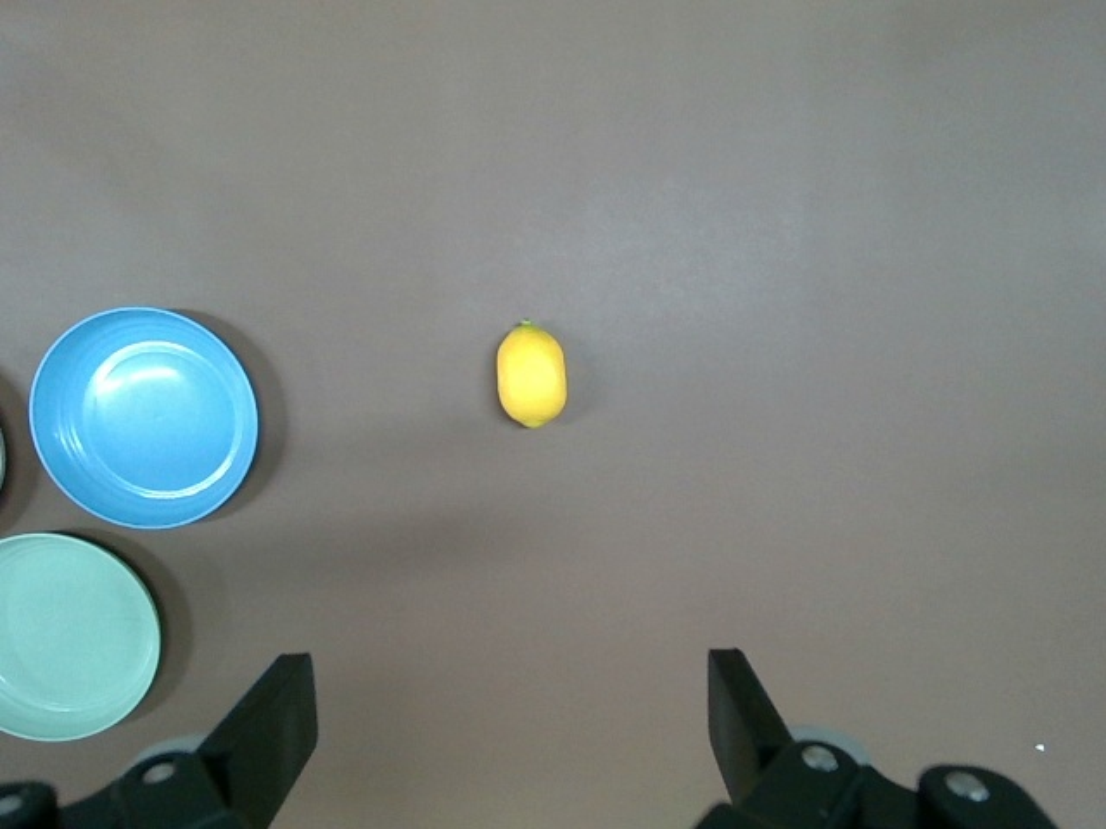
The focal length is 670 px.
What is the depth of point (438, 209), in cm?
60.0
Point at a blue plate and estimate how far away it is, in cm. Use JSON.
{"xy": [144, 406], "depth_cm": 60.7}
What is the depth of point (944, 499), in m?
0.64
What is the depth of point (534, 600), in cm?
64.2
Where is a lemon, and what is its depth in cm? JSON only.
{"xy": [531, 358], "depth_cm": 55.5}
